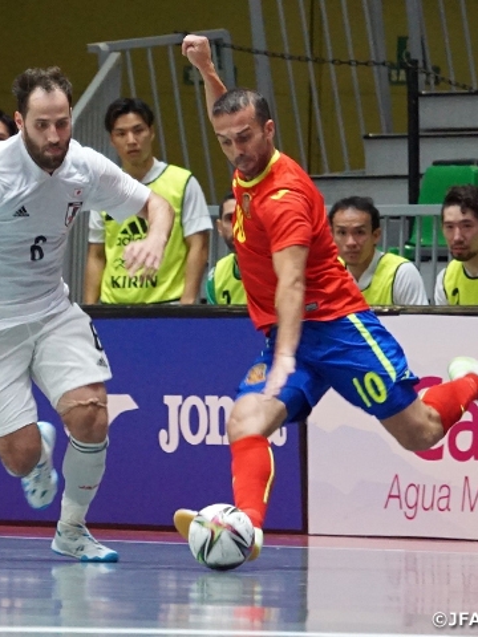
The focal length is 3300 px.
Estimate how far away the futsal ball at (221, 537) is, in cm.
1263.7
